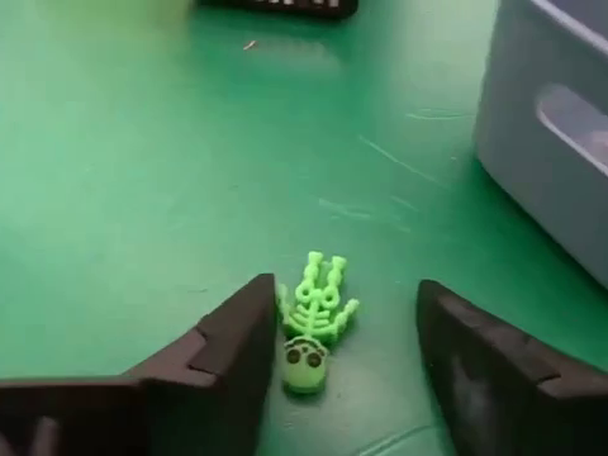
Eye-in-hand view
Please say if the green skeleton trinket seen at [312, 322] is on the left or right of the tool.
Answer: Left, that's it.
